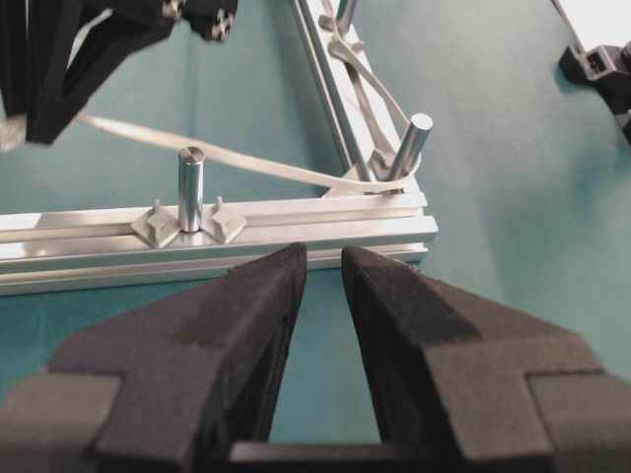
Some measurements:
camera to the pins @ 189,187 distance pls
Somewhere near 30.4 centimeters.

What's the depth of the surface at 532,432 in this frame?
The camera is 6.4 centimeters from the surface at 532,432.

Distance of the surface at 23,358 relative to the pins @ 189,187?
Just about 11.6 centimeters.

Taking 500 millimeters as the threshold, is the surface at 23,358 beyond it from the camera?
Nope

